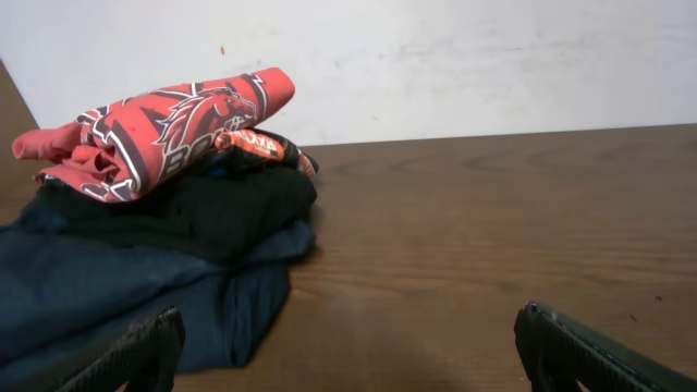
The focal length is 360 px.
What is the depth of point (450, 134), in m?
0.607
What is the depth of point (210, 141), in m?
0.281
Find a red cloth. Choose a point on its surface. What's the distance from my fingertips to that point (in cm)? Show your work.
Where the fingertips would meet: pixel (347, 322), depth ≈ 9.5 cm
Red cloth: pixel (132, 141), depth ≈ 23.8 cm
Ahead = object depth - fingertip depth = 23.8 - 9.5 = 14.3 cm
Right of the fingertips ≈ -14.8 cm
Down from the fingertips ≈ -7.2 cm
Total distance = √(ahead² + right² + down²) = √(14.3² + (-14.8)² + (-7.2)²) = 21.8 cm
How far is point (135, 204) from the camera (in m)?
0.282
